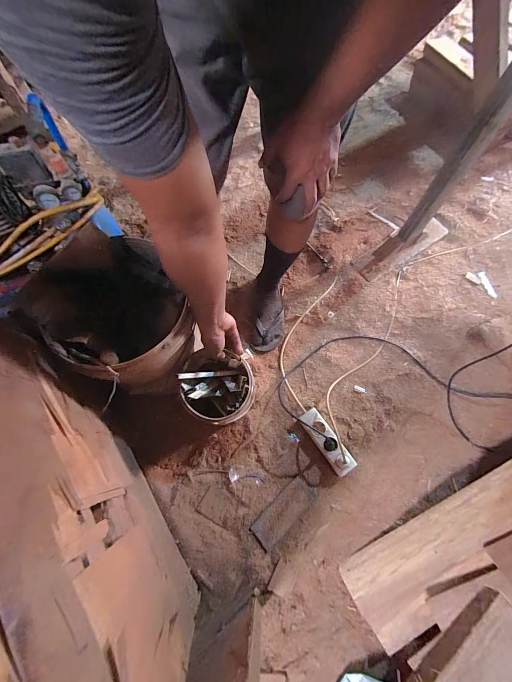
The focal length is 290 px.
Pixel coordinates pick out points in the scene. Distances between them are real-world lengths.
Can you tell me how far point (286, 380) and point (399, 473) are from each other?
0.400 m

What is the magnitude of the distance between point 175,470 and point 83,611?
1.714 ft

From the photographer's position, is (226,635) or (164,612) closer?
(164,612)

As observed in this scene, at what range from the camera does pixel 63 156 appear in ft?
2.222

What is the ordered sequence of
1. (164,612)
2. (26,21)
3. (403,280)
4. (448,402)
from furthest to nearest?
(403,280), (448,402), (164,612), (26,21)

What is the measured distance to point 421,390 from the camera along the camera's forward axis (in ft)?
2.858

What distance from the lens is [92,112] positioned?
0.215m

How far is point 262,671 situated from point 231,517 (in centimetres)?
30.2

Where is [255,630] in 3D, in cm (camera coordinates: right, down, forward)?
(-0.1, 64.4, 64.0)

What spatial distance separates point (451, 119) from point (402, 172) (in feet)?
1.031

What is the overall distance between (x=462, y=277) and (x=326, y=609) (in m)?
1.088

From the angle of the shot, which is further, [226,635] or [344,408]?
[344,408]

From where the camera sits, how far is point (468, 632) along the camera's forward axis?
141 mm

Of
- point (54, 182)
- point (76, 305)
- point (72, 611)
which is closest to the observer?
point (72, 611)

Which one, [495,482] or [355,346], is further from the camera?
[355,346]

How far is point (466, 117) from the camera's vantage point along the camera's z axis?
1195 millimetres

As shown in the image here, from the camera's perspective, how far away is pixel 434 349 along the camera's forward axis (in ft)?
3.016

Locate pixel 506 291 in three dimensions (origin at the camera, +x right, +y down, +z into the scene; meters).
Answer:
(0.902, -0.179, 1.037)

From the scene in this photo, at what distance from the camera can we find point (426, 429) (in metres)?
0.831

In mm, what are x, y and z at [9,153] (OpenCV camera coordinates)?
(-522, -399, 611)

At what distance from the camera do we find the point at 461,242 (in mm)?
1084

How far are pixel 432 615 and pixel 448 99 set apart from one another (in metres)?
1.797

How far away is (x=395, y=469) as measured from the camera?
0.801 metres
